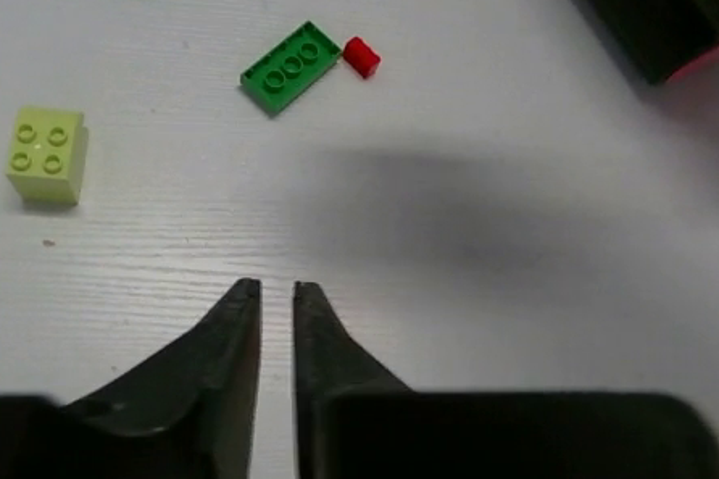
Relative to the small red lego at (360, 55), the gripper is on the left.
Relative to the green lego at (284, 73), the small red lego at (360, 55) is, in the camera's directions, 49 mm to the right, 13 mm up and 8 mm forward.
